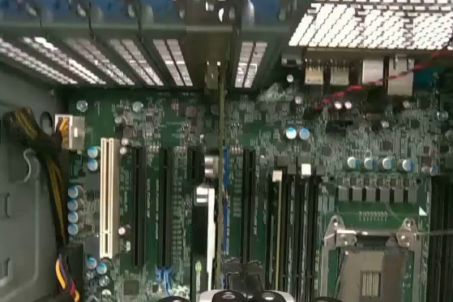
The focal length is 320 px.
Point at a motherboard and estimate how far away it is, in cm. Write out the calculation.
Pixel: (329, 200)
Endpoints: (68, 203), (435, 207)
Size in pixels = √((435 − 68)² + (207 − 203)²) = 367 px
True size ≈ 27.4 cm
Depth = focal length × true size / size in pixels = 320 × 27.4 / 367 = 23.9 cm
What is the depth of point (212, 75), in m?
0.189
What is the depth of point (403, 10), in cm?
14.9
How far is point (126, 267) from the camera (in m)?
0.240
